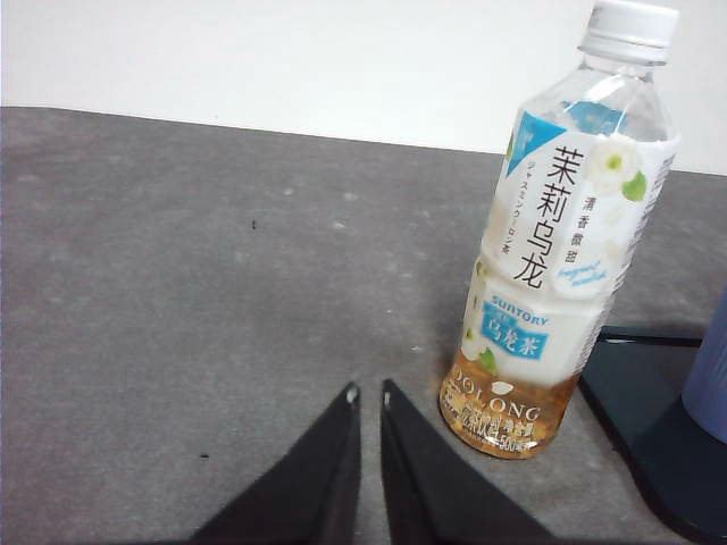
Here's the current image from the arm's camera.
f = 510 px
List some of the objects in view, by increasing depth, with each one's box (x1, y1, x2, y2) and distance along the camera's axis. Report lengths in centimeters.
- plastic tea bottle: [440, 0, 679, 459], 18.2 cm
- black tray: [580, 327, 727, 544], 33.8 cm

